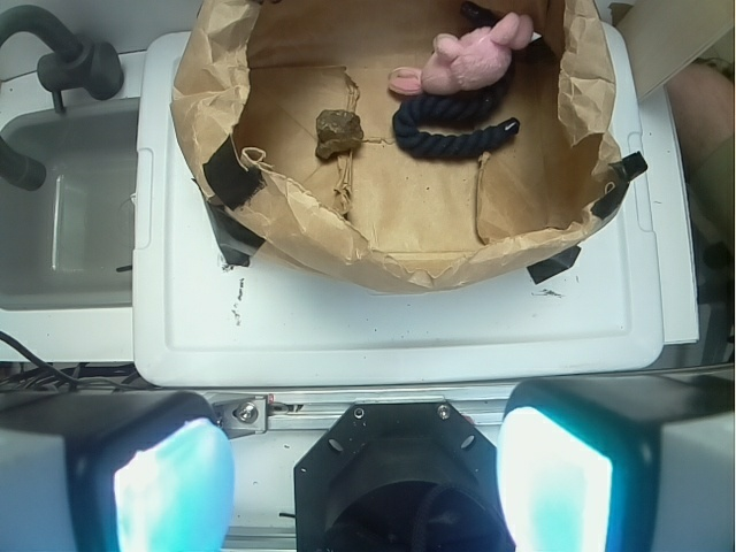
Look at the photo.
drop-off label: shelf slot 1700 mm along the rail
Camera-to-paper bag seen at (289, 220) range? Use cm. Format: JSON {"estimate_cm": 17.4}
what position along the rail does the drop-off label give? the label says 1700 mm along the rail.
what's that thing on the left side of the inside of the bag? it's a small, rough brownish lump that looks like a rock.
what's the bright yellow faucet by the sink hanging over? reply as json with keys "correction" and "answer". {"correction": "the faucet is dark grey, not bright yellow", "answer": "the grey sink basin"}
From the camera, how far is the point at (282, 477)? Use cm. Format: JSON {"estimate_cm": 29.3}
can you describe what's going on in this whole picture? it's a view looking down at a white work surface with an open brown paper bag on it, holding a few things like a pink soft toy, a dark rope and a brownish rock-like lump. there's a grey sink with a dark faucet on the left, and two glowing bluish-white gripper fingers stick in at the bottom. part of a person's bare skin is visible at the right edge.
